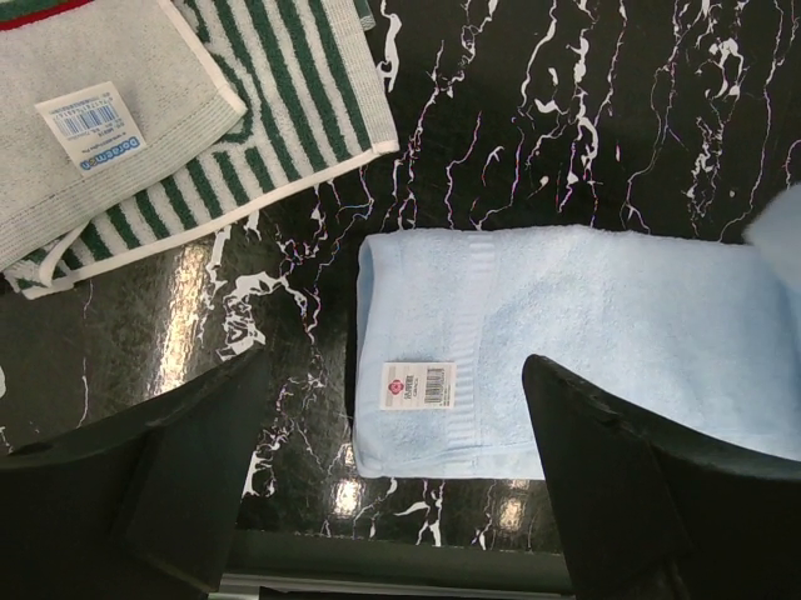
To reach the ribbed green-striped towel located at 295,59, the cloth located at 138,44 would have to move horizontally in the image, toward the right.
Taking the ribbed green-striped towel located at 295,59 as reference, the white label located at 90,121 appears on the left side in the photo.
